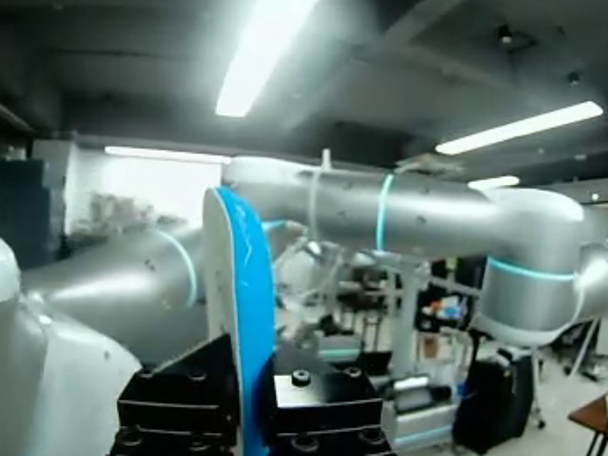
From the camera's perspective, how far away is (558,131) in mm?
3971

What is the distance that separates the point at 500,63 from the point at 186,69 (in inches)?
124.09

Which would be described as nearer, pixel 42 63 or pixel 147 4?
pixel 147 4

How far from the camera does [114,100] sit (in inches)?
163.82

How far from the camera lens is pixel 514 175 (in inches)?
222.58

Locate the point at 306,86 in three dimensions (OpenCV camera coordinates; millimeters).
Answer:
(56, -1470, 3672)

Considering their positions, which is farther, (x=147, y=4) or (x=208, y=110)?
(x=208, y=110)

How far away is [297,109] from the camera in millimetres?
4013

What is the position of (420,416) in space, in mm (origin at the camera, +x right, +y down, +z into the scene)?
(672, 1035, 1788)

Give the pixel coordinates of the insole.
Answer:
(238, 285)

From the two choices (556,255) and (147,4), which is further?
(147,4)

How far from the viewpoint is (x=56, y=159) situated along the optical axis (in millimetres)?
4197

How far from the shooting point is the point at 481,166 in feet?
18.421

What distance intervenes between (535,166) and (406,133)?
2.536 m

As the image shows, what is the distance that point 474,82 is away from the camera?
3248 millimetres

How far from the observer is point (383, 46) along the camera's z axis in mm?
2570

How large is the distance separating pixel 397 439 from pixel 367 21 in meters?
2.909

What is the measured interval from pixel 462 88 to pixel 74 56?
4104mm
